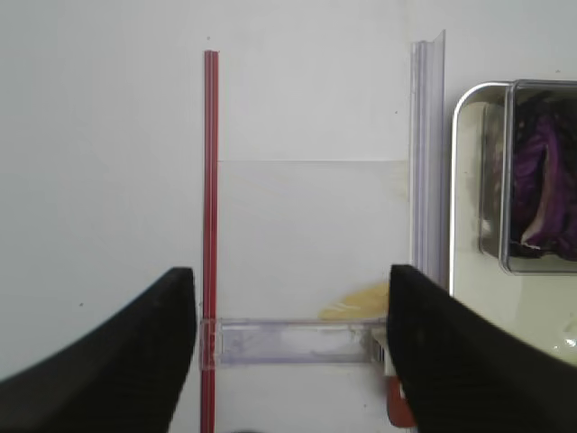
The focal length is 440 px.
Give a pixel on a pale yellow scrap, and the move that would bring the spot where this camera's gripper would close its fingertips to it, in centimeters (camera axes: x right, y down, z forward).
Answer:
(361, 302), offset (5.6, 5.7, 23.2)

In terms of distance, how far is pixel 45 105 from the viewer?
0.34 meters

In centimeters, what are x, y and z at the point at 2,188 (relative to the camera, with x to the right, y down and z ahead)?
(-22.2, -0.5, 34.5)

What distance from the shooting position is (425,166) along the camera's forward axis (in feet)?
1.15

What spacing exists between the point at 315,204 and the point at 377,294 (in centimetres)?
8.8

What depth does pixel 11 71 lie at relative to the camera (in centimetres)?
34.2

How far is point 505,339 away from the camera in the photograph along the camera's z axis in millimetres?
79

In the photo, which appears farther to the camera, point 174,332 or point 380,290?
point 380,290

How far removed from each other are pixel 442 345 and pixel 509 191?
10.42 inches

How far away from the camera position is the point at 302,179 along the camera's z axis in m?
0.35

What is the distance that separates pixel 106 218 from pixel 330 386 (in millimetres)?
221

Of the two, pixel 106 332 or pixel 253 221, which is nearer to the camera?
pixel 106 332

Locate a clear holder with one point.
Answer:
[297,341]

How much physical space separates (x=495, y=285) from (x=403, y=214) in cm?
9.2

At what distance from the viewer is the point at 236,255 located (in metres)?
0.35

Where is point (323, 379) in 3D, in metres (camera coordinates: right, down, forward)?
(0.027, 0.146, 0.354)

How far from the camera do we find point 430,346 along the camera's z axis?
0.298 feet

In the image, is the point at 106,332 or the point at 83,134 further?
the point at 83,134

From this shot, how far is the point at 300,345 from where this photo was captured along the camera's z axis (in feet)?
1.16
